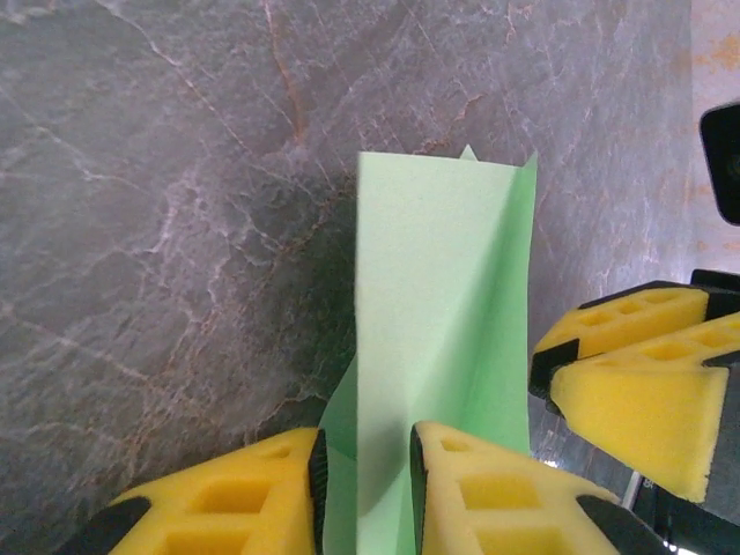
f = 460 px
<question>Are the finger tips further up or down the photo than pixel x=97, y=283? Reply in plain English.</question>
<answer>In the photo, the finger tips appear further down.</answer>
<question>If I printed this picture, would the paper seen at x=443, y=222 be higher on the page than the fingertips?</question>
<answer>Yes.</answer>
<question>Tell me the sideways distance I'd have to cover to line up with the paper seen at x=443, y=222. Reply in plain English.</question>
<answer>Compared with the fingertips, the paper seen at x=443, y=222 sits off to the side by 1.9 cm to the right.</answer>
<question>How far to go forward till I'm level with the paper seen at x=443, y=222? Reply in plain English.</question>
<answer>Looking down the gripper's axis, the fingertips are behind the paper seen at x=443, y=222 by 4.7 cm.</answer>
